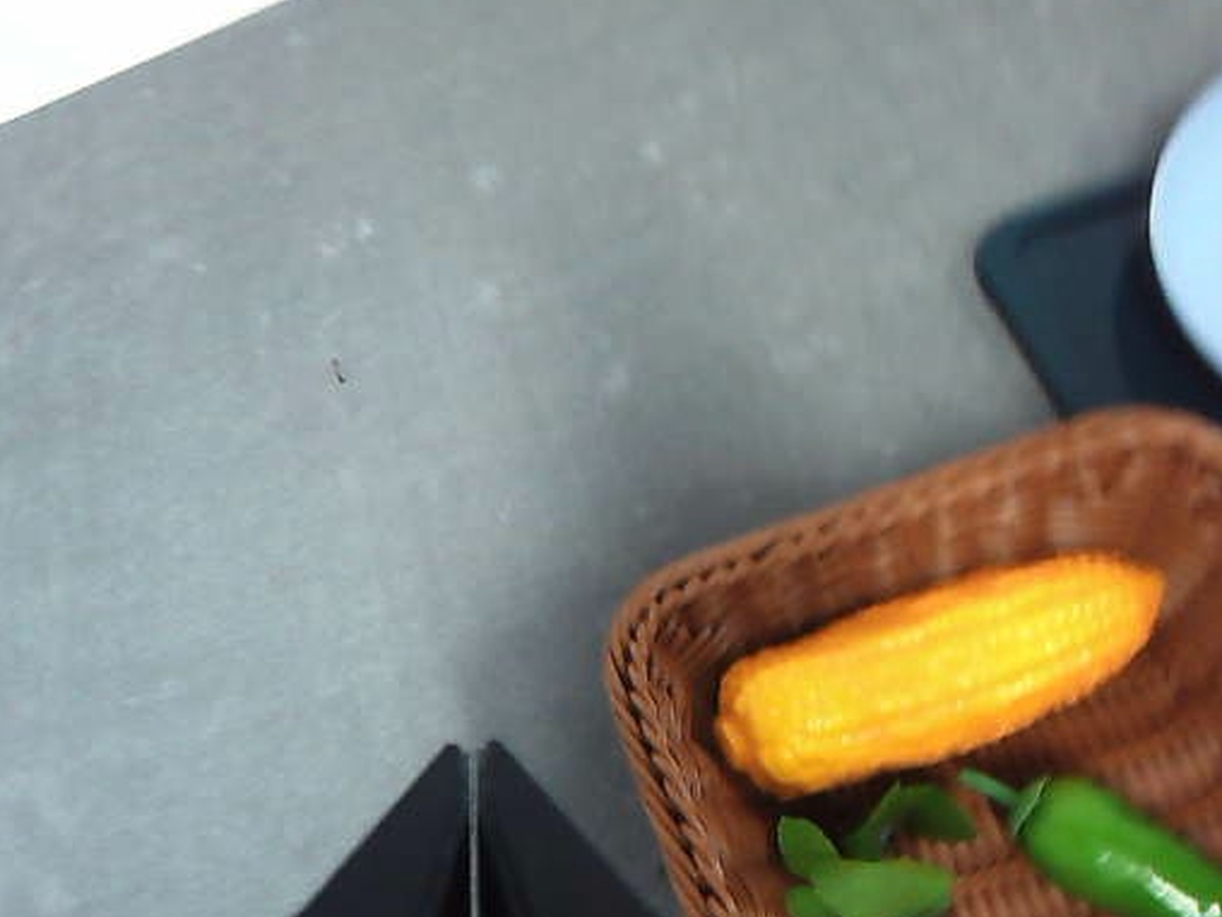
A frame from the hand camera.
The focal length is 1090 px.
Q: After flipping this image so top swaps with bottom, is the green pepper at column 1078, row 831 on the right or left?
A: right
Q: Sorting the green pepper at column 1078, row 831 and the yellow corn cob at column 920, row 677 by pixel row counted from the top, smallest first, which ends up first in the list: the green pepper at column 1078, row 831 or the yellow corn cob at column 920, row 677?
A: the yellow corn cob
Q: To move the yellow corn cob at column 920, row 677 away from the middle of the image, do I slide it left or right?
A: right
